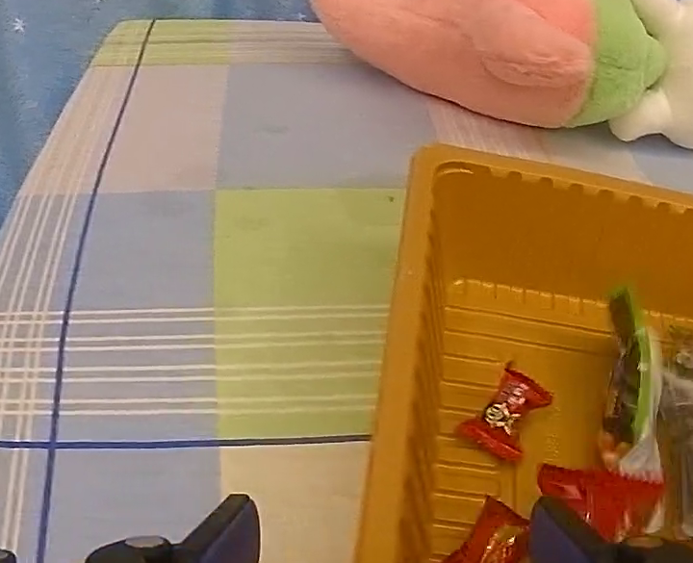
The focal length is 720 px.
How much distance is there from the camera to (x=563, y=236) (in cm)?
35.4

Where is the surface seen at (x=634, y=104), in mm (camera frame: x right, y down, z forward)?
(198, -127, 462)

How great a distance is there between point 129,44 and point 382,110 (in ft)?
0.760

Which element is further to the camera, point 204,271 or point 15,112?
point 15,112

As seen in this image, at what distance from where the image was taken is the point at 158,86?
0.514 metres

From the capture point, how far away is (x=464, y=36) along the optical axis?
1.467 feet

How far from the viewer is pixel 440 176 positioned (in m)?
0.340

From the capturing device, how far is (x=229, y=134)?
0.468 metres

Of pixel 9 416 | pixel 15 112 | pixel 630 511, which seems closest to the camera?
pixel 630 511

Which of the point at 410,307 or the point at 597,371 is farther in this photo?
the point at 597,371

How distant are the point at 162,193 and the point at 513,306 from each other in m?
0.213

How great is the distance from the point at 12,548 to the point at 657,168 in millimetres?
469

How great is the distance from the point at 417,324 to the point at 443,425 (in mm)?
65

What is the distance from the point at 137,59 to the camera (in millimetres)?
546

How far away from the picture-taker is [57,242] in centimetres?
37.9

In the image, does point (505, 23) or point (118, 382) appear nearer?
point (118, 382)

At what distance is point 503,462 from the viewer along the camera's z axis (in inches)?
11.78

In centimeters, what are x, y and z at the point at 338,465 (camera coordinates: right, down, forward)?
(-0.4, 7.7, 29.6)

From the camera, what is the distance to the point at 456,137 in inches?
19.16

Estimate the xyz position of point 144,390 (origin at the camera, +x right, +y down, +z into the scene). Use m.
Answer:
(-0.092, 0.048, 0.315)

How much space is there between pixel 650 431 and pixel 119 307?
258 mm

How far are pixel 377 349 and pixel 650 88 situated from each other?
0.302 meters

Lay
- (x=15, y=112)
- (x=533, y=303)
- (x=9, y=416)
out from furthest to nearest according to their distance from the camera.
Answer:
(x=15, y=112) > (x=533, y=303) > (x=9, y=416)
